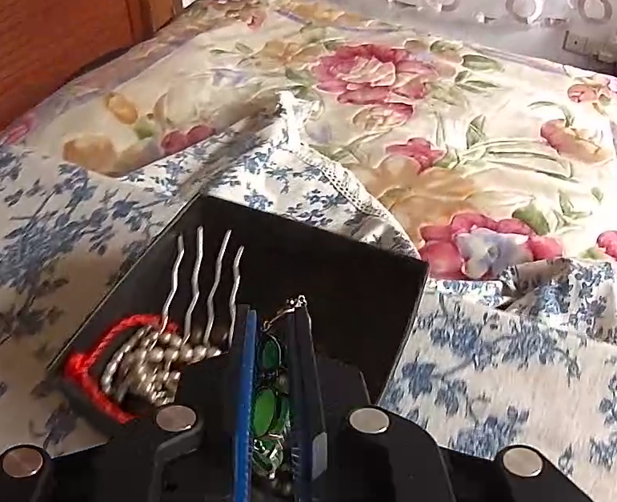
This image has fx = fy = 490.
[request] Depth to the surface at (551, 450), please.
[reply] 21.2cm
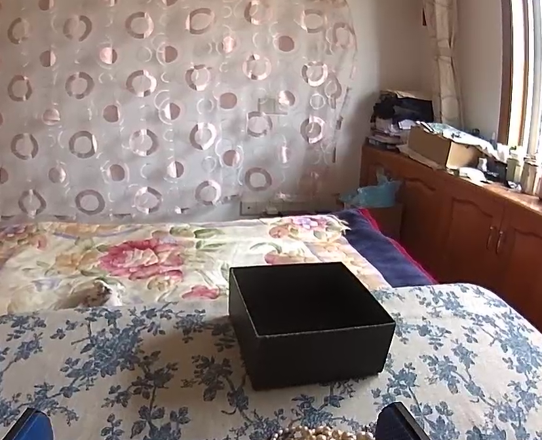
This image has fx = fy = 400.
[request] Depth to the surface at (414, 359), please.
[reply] 37.3cm
